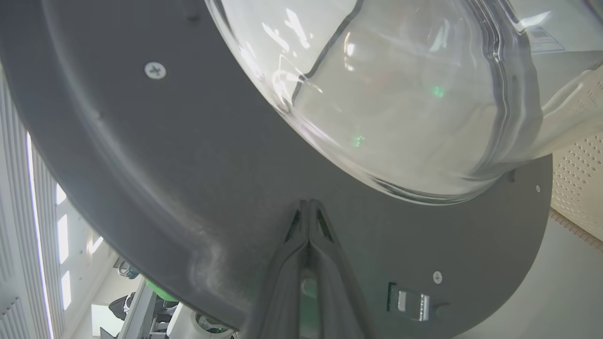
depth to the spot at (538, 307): 14.5 inches
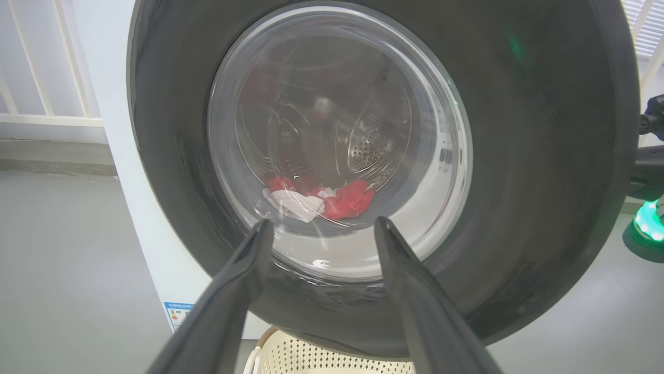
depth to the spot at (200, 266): 16.5 inches
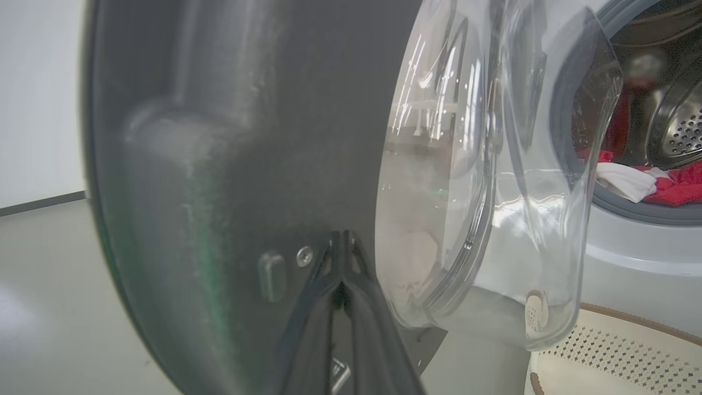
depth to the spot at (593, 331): 17.1 inches
